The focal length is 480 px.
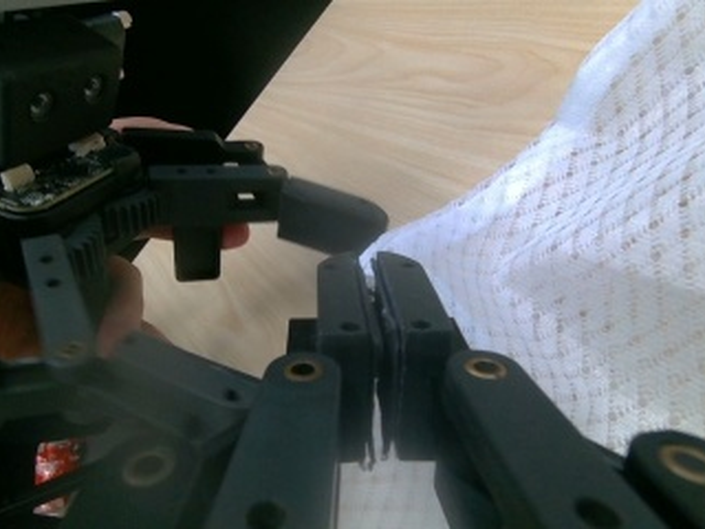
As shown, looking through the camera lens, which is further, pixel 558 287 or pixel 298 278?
pixel 298 278

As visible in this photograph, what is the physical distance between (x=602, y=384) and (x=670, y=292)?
0.103 ft

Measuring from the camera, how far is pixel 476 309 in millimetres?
170

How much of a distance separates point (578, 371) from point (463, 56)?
17.5cm

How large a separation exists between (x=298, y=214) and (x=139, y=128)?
0.246 ft

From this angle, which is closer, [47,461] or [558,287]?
[558,287]

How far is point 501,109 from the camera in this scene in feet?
0.710

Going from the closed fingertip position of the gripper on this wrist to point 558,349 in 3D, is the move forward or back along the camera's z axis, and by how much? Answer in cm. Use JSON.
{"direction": "forward", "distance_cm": 3.8}

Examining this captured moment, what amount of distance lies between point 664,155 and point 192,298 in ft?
0.839

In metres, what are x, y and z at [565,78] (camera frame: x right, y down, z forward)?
(0.088, -0.077, 0.203)

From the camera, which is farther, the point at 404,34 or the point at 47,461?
the point at 47,461

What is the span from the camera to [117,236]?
154 millimetres

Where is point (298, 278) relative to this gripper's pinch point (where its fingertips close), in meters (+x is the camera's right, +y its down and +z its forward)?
(-0.030, 0.001, 0.136)

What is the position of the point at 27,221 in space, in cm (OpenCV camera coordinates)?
(-9.1, -1.2, 12.8)

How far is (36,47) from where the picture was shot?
0.134m

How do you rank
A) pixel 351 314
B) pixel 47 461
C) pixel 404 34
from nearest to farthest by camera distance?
pixel 351 314
pixel 404 34
pixel 47 461

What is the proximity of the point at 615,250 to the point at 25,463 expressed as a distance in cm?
151.6

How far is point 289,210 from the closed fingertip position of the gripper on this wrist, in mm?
67

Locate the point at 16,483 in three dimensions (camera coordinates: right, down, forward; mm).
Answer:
(-874, 571, 1185)

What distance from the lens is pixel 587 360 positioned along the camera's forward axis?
14.5cm

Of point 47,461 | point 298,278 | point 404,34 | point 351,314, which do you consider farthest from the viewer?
point 47,461

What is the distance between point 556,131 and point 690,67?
0.127 feet

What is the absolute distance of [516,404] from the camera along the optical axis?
6.4cm

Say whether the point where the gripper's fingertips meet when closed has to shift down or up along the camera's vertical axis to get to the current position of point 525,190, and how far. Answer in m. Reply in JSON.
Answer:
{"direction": "up", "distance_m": 0.032}

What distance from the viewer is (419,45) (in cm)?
28.0

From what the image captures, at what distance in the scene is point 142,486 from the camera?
5.1 centimetres

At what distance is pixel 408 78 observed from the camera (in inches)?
10.69
